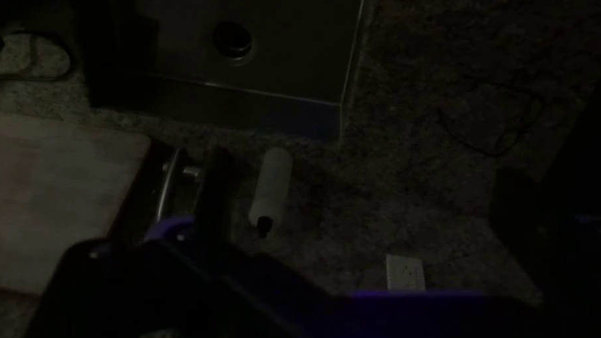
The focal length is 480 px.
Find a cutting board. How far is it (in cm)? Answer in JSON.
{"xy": [20, 194], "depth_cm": 89.4}
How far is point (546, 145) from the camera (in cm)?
90.1
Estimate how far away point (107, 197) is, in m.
0.900
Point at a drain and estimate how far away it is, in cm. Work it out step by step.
Location: (231, 36)
Endpoints: (217, 25), (246, 54)
Size in pixels = sqrt((246 - 217)^2 + (54 - 25)^2) = 41 px
True size ≈ 8.6 cm
Depth = focal length * true size / size in pixels = 480 * 8.6 / 41 = 100.7 cm
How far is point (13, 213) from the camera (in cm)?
86.2
